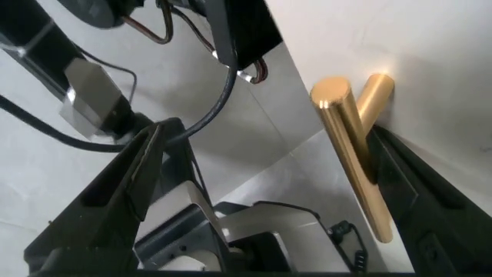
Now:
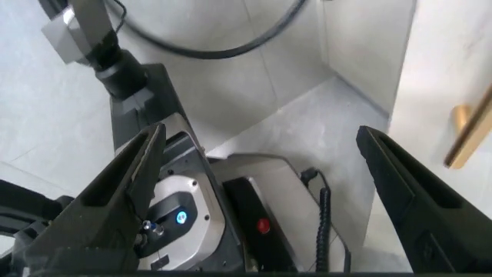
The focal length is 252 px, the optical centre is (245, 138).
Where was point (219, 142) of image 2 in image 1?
[249, 177]
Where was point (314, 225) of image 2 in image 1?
out of view
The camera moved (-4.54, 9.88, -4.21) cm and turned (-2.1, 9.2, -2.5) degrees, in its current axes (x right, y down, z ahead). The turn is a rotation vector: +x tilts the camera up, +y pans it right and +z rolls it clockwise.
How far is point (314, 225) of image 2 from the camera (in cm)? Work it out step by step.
In image 1: out of view, so can't triangulate
Depth ≈ 51.8 cm
